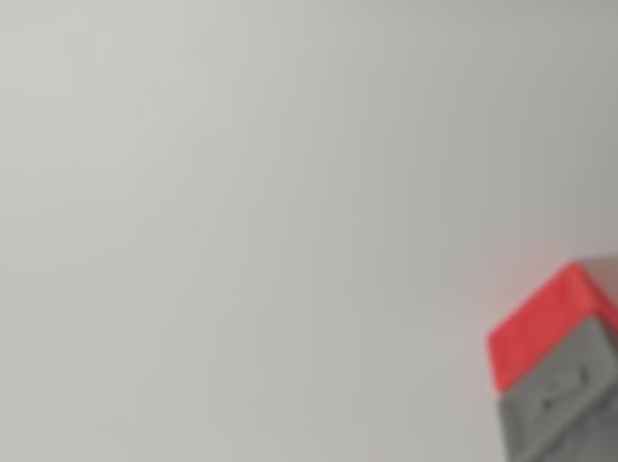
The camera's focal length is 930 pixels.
How much more remote from the camera is the point seen at column 565, row 319 than the point seen at column 613, row 461? No need to be exact.
5 centimetres.
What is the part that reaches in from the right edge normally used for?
It looks like it is used for gripping and holding things.
Estimate the distance between the camera and the white table seen at column 171, row 105. No need to be exact.
41 centimetres.
Camera distance of pixel column 63, row 435? No need to be exact.
46 centimetres.
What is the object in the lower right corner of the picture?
A grey part with a red tip, likely a gripper finger
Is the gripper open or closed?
It can't be told from this photo, because only one side of what looks like the gripper is in view.
For this image, determine the depth of pixel column 92, row 35. No need to be exact.
40 centimetres.
